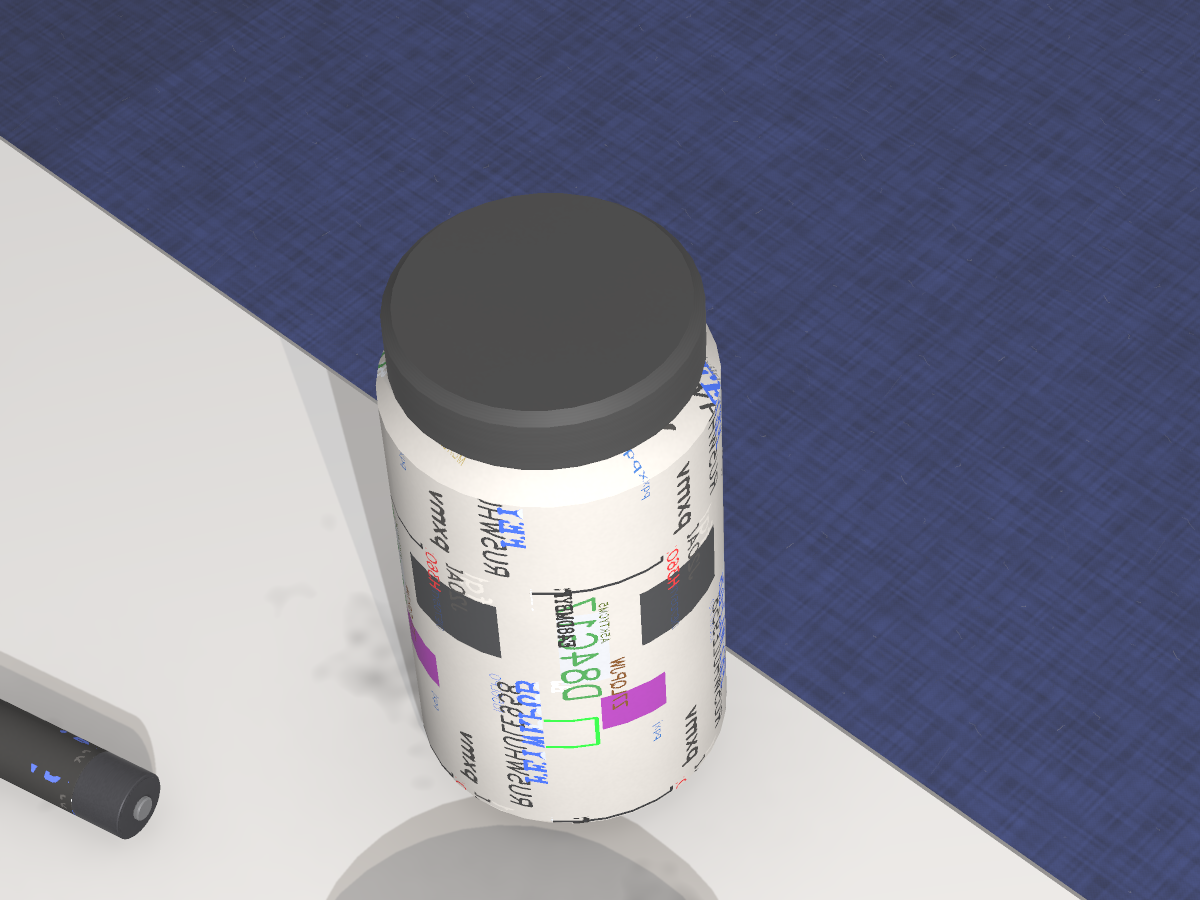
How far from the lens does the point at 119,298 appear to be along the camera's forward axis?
0.711 m

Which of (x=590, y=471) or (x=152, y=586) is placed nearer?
(x=590, y=471)

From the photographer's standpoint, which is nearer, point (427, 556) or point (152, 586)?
point (427, 556)

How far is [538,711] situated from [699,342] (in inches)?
3.37

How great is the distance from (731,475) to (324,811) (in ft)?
4.020

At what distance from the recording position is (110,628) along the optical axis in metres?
0.646

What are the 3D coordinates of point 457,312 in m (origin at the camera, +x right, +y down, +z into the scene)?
(-0.025, -0.024, 0.533)

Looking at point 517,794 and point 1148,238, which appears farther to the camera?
point 1148,238

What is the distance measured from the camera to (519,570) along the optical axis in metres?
0.543

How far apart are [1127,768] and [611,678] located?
45.38 inches

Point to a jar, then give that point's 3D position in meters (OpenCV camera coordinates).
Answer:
[558, 503], at (-0.007, 0.009, 0.529)

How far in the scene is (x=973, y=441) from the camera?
72.41 inches

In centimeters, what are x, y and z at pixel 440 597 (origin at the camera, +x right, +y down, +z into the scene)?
(-2.9, 2.7, 56.2)

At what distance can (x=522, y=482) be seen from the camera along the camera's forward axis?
1.735ft

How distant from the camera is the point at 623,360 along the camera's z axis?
0.524 metres

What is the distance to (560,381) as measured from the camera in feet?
1.710

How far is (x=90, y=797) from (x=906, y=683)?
1153 millimetres

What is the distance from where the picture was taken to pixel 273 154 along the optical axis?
2.033 meters
